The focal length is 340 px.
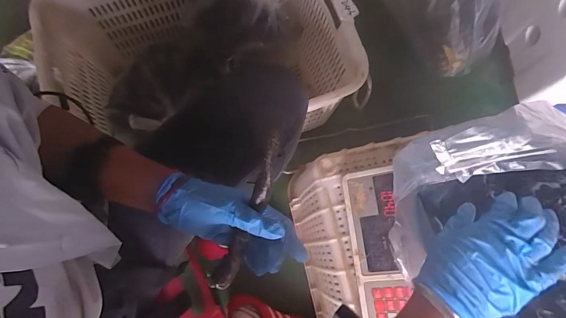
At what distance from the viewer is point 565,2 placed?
68.5 centimetres

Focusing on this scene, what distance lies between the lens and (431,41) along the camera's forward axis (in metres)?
0.922

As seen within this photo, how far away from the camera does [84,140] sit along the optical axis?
0.383 meters

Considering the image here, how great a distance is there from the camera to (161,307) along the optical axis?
543mm

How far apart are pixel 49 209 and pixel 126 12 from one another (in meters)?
0.676

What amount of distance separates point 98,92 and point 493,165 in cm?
85.5

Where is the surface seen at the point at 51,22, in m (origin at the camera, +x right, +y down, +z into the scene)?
(-0.474, -0.281, 0.696)

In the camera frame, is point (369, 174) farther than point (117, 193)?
Yes

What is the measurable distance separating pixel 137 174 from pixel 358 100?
0.510 m

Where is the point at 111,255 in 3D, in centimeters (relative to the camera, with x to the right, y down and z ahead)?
(-18.9, 10.6, 37.4)

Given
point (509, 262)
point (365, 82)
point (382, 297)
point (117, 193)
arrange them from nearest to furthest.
point (509, 262) → point (117, 193) → point (382, 297) → point (365, 82)

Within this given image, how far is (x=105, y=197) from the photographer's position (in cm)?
37.4

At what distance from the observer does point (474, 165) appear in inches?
10.67

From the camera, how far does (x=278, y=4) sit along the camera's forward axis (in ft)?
2.647

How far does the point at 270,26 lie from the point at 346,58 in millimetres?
183

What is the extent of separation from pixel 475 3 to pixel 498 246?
74.6 centimetres

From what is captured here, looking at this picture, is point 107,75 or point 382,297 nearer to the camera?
point 382,297

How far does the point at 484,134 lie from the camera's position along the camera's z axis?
25.6cm

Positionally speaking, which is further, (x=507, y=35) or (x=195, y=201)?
(x=507, y=35)

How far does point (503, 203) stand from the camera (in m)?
0.345

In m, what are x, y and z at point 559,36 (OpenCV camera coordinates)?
(0.565, -0.251, 0.693)

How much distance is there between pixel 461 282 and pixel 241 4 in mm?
672

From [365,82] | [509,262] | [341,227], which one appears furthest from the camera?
[365,82]
